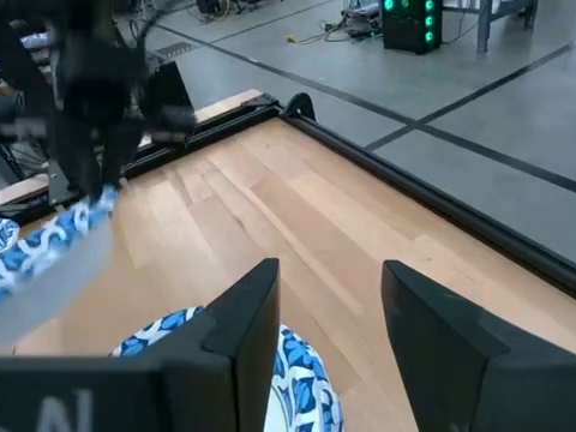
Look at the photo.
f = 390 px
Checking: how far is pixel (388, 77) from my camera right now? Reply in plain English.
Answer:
That's 3.40 m.
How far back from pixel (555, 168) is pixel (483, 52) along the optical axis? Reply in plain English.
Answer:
1.52 m behind.
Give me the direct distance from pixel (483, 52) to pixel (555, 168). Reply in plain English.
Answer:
That's roughly 2.01 m.
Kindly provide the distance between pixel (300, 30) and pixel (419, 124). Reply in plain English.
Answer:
Somewhere around 2.93 m.
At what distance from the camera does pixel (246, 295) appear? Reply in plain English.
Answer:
Roughly 0.08 m.
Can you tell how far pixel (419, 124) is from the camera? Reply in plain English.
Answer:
It's about 2.56 m away.
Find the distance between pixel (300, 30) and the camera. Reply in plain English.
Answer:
Close to 4.83 m.
